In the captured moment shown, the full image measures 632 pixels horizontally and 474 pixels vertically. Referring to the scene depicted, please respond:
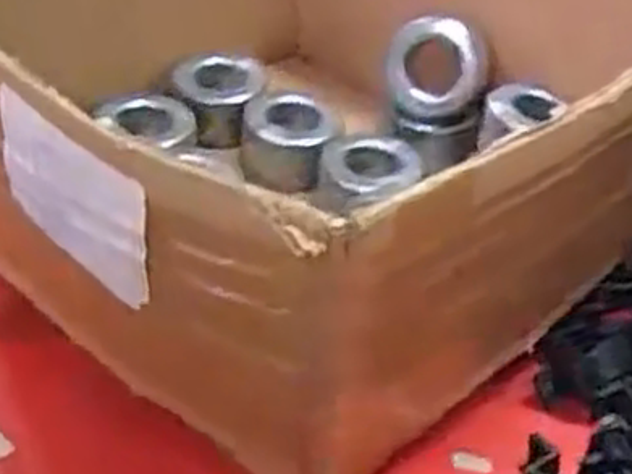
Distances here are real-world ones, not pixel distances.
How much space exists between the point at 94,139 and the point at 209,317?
0.286 ft

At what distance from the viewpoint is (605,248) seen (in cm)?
57.9

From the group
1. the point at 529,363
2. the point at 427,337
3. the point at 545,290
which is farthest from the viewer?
the point at 529,363

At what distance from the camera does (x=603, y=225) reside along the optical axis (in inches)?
21.99

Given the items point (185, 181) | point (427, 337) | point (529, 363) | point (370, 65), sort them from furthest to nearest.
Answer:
point (370, 65)
point (529, 363)
point (427, 337)
point (185, 181)

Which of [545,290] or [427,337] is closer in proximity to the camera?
[427,337]

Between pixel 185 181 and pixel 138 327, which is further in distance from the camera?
pixel 138 327

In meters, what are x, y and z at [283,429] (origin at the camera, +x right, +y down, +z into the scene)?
(-0.015, 0.086, 0.496)

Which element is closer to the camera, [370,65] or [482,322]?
[482,322]

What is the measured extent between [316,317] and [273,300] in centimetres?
1.9

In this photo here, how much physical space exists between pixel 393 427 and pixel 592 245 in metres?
0.147

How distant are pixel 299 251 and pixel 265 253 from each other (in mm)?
18

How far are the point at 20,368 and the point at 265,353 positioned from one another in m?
0.168

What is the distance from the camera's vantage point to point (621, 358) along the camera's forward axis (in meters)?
0.601

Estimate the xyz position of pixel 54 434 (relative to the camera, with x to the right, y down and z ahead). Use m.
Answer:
(-0.129, 0.097, 0.544)

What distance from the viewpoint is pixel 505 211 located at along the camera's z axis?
1.534 ft

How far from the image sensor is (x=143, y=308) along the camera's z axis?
1.603ft

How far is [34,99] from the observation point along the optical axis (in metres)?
0.465

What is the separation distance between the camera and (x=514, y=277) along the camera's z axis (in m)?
0.507

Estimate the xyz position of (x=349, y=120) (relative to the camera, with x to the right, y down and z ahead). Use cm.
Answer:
(2.2, -7.4, 71.6)

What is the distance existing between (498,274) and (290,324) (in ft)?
0.335

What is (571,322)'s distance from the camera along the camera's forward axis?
62.6 centimetres

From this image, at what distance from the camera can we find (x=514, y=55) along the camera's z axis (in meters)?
0.770
